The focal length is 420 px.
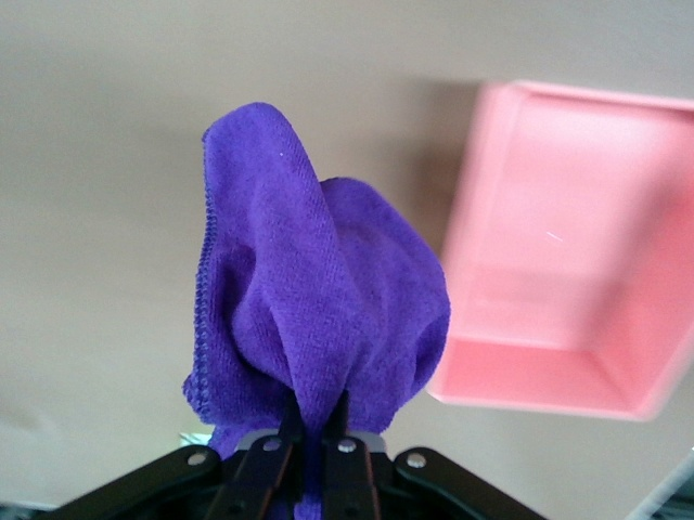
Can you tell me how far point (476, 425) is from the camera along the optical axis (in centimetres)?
61.8

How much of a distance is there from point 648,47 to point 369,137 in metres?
0.26

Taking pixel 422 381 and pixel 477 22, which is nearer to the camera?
pixel 422 381

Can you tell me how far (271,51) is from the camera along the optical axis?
0.38 metres

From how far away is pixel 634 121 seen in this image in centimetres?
40.1

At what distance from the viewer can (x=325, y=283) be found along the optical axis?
0.436 feet

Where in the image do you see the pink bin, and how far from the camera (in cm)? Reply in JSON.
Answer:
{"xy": [564, 272], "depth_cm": 48.3}

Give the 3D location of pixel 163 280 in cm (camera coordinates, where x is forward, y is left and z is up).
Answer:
(50.9, 22.7, -2.2)

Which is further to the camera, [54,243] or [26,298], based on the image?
[26,298]

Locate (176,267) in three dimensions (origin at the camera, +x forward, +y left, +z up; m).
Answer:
(0.499, 0.207, -0.006)

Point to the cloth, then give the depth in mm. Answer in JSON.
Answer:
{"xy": [316, 314], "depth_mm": 128}

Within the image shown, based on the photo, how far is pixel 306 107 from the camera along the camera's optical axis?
40.6 centimetres

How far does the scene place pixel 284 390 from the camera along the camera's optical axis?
149 millimetres

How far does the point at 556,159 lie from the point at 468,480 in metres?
0.40

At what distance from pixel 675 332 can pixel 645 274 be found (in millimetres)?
72

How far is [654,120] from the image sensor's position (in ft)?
1.31

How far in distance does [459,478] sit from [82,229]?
510 mm

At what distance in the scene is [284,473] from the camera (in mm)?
108
